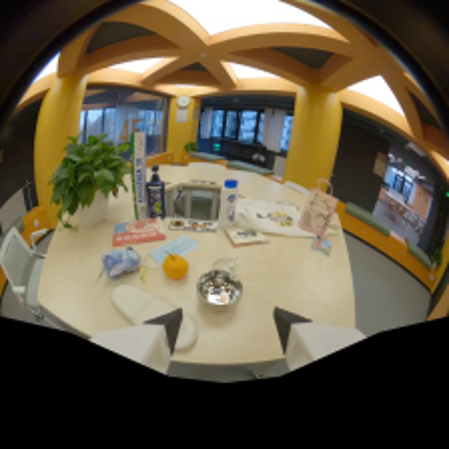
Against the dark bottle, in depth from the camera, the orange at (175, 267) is closer.
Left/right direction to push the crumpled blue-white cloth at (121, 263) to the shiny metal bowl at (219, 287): right.
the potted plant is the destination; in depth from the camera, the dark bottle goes closer
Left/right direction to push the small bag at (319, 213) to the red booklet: left.
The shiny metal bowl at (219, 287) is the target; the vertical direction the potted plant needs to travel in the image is down.
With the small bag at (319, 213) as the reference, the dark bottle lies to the left in the picture.
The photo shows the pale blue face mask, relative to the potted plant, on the right.
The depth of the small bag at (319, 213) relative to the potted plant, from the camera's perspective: farther.
